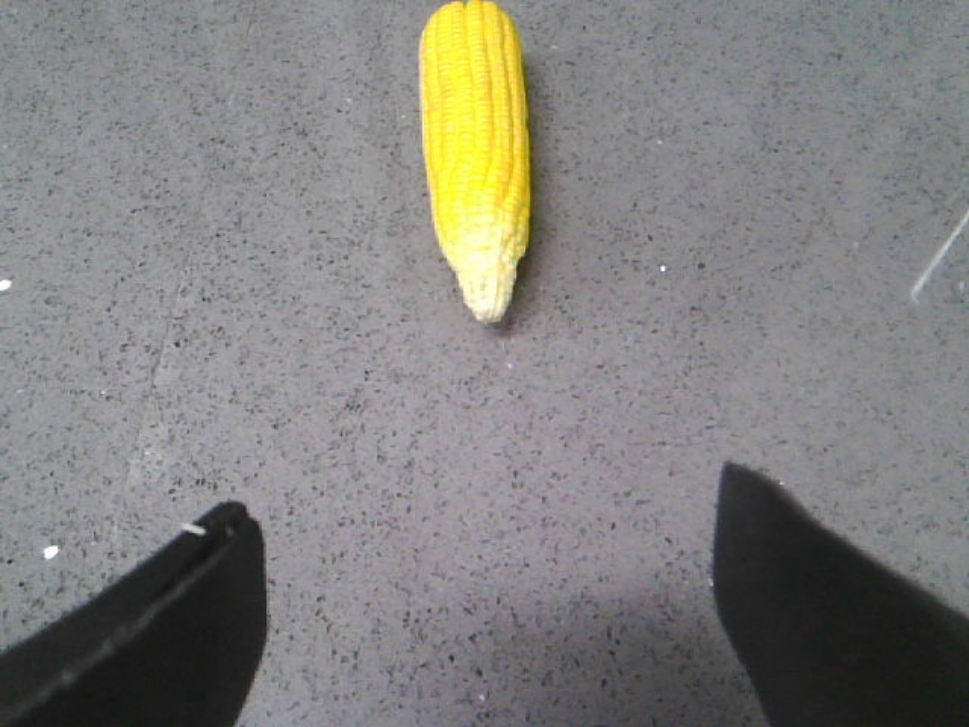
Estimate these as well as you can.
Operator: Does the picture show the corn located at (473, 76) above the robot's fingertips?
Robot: Yes.
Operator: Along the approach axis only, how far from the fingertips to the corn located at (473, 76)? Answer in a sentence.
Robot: Along where the gripper points, the separation between its tips and the corn located at (473, 76) is 267 mm.
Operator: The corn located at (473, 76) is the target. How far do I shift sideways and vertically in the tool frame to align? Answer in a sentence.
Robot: The in-plane displacement from the gripper axis to the corn located at (473, 76) amounts to 8 mm left and 66 mm up.
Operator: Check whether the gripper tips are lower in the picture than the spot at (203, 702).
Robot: No.
